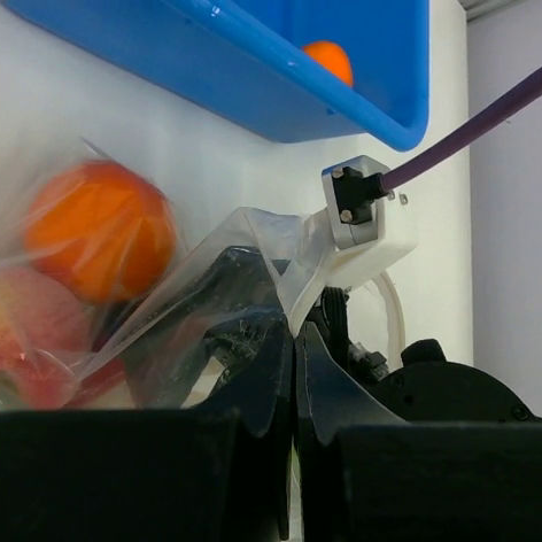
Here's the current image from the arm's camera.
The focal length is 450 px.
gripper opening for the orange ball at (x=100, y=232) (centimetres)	8
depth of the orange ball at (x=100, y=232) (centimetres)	23
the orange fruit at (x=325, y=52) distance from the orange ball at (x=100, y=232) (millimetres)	212
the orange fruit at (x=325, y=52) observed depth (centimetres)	33
